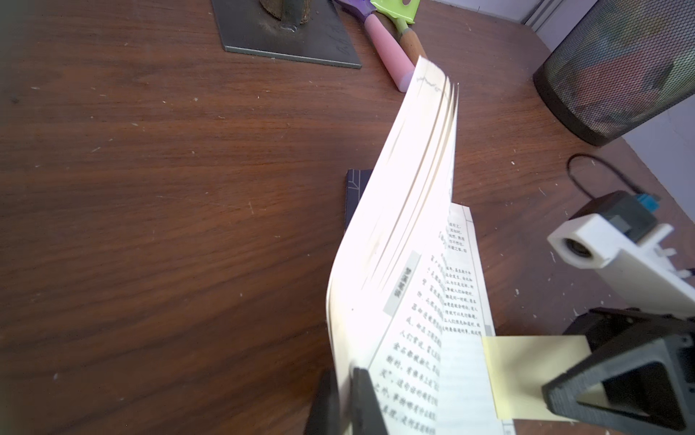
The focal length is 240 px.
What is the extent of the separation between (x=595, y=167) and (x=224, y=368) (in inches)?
21.39

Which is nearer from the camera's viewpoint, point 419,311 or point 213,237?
point 419,311

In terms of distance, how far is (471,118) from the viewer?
1.020 feet

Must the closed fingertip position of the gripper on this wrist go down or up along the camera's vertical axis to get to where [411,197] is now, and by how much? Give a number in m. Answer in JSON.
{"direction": "up", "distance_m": 0.065}

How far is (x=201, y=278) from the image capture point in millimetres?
140

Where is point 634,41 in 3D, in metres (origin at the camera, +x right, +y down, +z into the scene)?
(0.415, -0.253, 0.352)

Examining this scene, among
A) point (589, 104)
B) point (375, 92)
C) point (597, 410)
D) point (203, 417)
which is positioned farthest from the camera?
point (589, 104)

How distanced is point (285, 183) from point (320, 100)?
9.6cm

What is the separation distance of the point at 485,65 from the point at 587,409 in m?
0.438

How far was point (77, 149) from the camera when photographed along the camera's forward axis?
0.147 metres

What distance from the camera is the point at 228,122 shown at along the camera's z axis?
0.187m

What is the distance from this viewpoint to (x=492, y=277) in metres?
0.213

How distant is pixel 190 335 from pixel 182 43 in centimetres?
21.8

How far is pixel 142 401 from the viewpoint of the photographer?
113 millimetres

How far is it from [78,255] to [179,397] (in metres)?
0.087

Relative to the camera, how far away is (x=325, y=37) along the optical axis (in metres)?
0.266

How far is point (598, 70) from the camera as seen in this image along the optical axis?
1.276 ft

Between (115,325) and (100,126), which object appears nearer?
(115,325)

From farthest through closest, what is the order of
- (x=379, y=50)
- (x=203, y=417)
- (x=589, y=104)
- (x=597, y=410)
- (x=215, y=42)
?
(x=589, y=104), (x=379, y=50), (x=215, y=42), (x=597, y=410), (x=203, y=417)

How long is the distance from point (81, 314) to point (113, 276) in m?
0.020

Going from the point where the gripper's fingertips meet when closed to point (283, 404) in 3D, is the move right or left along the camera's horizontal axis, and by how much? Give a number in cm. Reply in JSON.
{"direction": "left", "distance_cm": 3.4}

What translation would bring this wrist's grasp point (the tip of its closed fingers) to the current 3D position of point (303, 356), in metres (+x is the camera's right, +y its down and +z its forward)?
(-0.025, 0.019, 0.046)

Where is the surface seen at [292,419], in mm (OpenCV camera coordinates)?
(-29, 95, 128)

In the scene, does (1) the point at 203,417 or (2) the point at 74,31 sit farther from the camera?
(2) the point at 74,31

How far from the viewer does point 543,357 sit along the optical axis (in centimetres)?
18.0

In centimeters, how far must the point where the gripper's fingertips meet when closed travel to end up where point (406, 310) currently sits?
3.8

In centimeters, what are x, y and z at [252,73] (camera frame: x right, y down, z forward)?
(-8.4, -12.8, 21.5)
